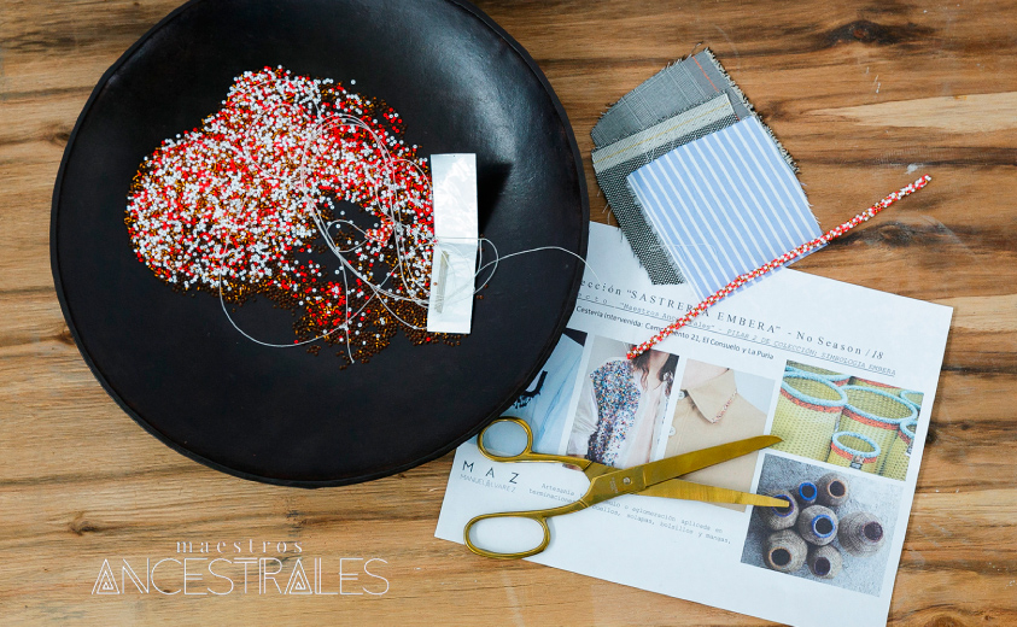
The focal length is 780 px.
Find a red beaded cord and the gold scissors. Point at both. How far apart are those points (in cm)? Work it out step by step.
Red beaded cord: pixel (777, 264), depth ≈ 49.3 cm
Gold scissors: pixel (625, 482), depth ≈ 48.0 cm
Difference across the image ≈ 16.8 cm
Depth difference = 49.3 - 48.0 = 1.3 cm
Straight-line distance = √(difference across the image² + depth difference²) = √(16.8² + 1.3²) = 16.9 cm
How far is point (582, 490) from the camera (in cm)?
50.2
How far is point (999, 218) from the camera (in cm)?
50.2
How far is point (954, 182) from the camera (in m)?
0.503
